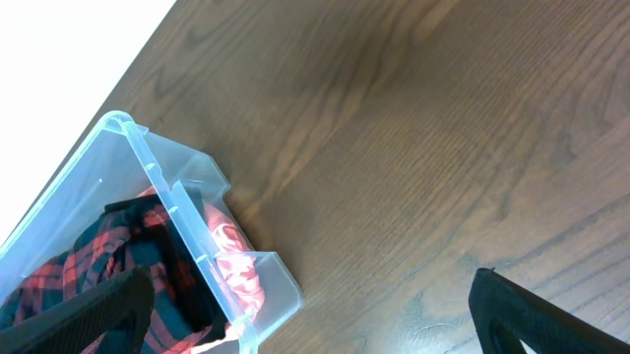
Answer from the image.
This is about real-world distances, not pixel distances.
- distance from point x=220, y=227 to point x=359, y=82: 227 millimetres
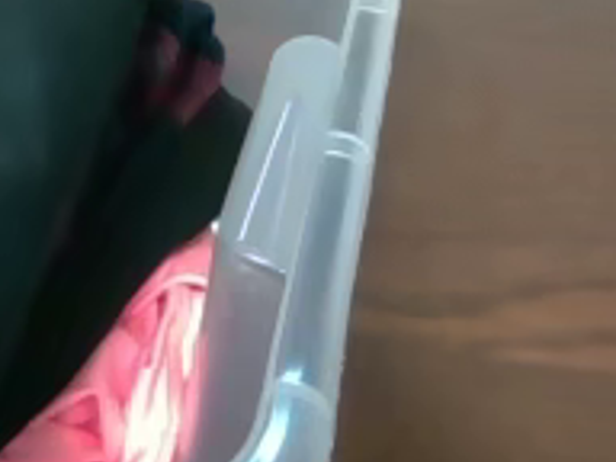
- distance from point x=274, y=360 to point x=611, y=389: 214 millimetres
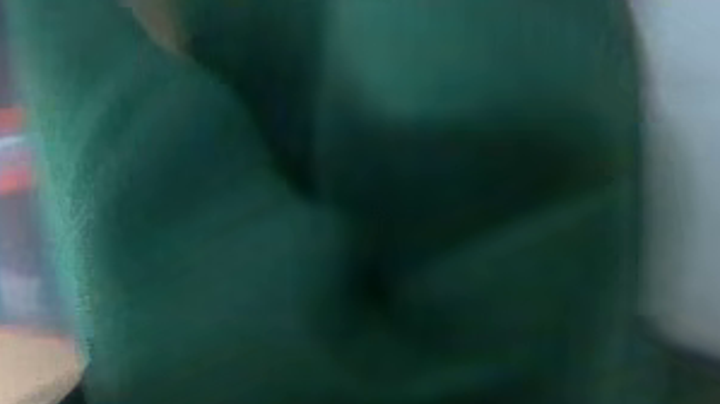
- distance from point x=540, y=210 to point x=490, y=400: 33 millimetres
